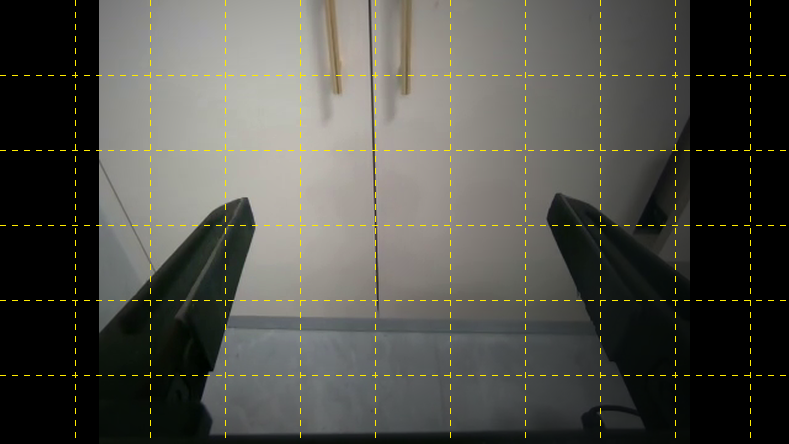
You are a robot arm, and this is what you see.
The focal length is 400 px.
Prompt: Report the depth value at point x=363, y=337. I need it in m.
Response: 0.829 m

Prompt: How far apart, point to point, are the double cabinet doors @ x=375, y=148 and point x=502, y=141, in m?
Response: 0.159 m

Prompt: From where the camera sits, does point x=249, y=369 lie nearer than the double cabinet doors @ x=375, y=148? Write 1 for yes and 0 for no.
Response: 0

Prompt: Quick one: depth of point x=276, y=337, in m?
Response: 0.825 m

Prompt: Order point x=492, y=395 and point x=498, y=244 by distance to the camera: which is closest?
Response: point x=498, y=244

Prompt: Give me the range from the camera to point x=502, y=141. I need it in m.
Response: 0.516 m

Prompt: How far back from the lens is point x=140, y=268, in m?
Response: 0.645 m

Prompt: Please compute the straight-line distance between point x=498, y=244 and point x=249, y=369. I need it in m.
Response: 0.530 m

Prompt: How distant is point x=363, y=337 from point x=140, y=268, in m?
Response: 0.430 m

